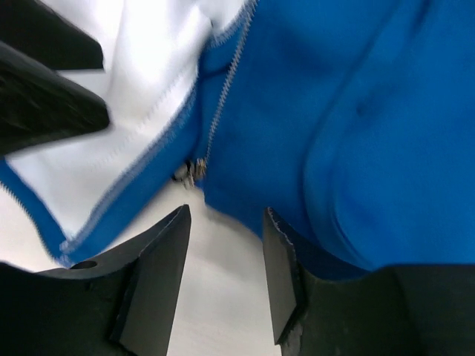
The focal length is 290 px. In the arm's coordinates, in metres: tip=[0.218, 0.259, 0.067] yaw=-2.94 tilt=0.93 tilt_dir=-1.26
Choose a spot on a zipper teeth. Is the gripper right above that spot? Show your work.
Zipper teeth: pixel (236, 58)
Going straight down, the gripper lands at: (232, 211)
Offset right in the image ≈ 0.006 m
Offset up in the image ≈ 0.078 m
Image right, in the arm's axes = (cos(yaw), sin(yaw)) = (cos(-2.94), sin(-2.94)) = (-0.980, -0.200)
Image up, in the arm's axes = (-sin(yaw), cos(yaw)) = (0.200, -0.980)
Move = offset right × image right + offset up × image up = 0.006 × (-0.980, -0.200) + 0.078 × (0.200, -0.980) = (0.010, -0.078) m
Goal = tip + move = (0.218, 0.259) + (0.010, -0.078) = (0.228, 0.181) m
Distance to move = √(0.010² + (-0.078)²) = 0.079 m
Lined up (within 0.02 m)? 0.079 ≥ 0.02, so no
